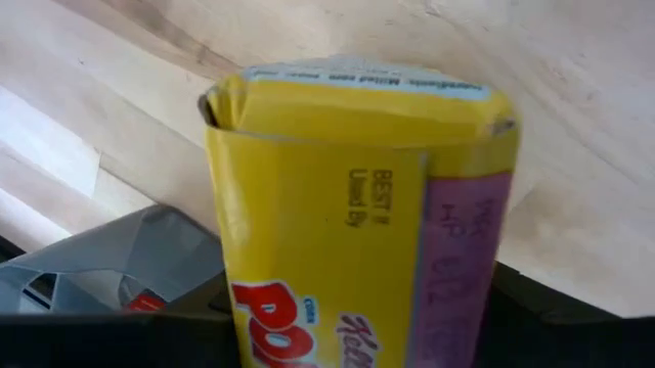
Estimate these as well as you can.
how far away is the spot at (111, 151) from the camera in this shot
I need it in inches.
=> 8.4
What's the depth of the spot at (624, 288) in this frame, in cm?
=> 15.7
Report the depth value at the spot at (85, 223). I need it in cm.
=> 24.6
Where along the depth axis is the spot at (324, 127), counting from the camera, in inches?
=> 2.0
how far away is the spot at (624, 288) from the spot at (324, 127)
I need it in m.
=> 0.186
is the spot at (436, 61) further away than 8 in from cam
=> No
